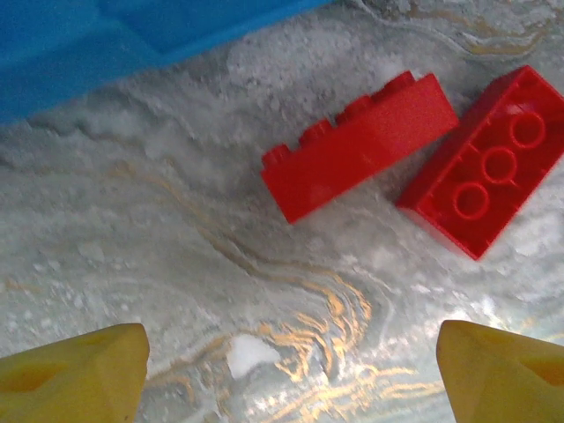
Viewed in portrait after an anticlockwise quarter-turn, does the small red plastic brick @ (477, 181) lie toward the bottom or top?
top
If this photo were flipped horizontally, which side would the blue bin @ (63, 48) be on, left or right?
right
